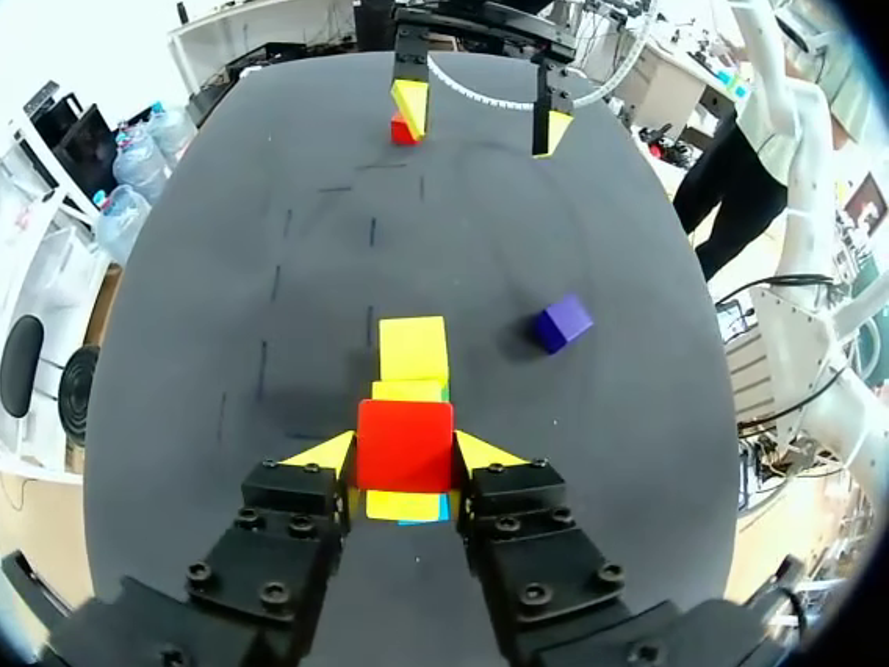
[request] Which direction should the red cube seen at (404,437) be pushed, toward the camera or away from the camera, so it ends up the same distance from the lens as the yellow cube seen at (413,342)?
[reply] Away from the camera.
[request] If a fog effect that thickens with distance were added to this image, which of the red cube seen at (404,437) or the purple cube seen at (564,320) would look more washed out?
[reply] The purple cube.
[request] If a divider were set up midway between the purple cube seen at (564,320) and the red cube seen at (404,437), which compartment would the purple cube seen at (564,320) end up in, from the camera's view: right or left?
[reply] Right.
[request] If this photo were rotated 180 degrees, would the yellow cube seen at (413,342) end up to the left or right of the purple cube seen at (564,320)?
[reply] Right.
